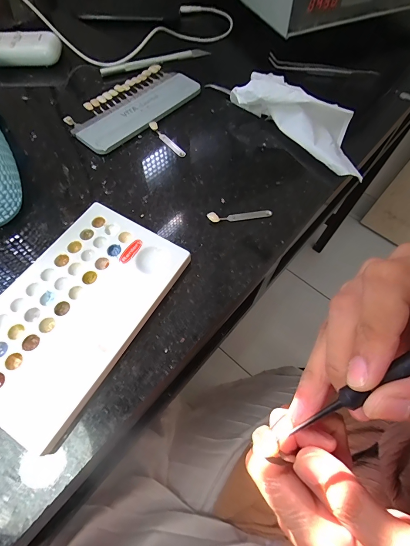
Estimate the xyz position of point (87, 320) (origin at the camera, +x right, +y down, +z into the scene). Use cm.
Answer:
(-8.0, 3.2, 19.6)

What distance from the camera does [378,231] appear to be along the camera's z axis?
118.9 cm

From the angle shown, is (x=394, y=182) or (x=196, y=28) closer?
(x=196, y=28)

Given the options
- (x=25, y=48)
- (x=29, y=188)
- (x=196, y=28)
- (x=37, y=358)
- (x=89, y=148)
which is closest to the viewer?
(x=37, y=358)

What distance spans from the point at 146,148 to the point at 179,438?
356 mm

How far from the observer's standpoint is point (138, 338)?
200 millimetres

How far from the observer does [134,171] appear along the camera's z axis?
276 mm

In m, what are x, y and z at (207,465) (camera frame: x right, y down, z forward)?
(0.003, 0.234, 0.350)

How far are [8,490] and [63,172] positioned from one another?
0.796ft

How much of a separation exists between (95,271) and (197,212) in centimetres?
10.0

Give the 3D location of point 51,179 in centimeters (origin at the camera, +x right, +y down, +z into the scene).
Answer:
(-14.2, -8.7, 26.7)

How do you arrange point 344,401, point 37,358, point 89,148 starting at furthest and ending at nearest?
point 89,148 > point 37,358 > point 344,401

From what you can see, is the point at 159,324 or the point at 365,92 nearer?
the point at 159,324

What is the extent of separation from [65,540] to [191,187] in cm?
35.6

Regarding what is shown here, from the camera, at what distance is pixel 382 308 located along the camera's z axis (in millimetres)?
107

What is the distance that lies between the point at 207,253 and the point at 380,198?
106.0 centimetres

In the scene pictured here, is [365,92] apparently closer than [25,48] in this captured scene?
No

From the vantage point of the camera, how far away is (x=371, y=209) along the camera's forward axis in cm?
109.9

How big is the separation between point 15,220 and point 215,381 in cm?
78.6

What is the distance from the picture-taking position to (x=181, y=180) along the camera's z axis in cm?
27.0

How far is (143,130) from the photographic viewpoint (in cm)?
30.1

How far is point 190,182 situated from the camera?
26.9 centimetres

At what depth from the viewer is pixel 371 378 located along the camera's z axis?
107mm
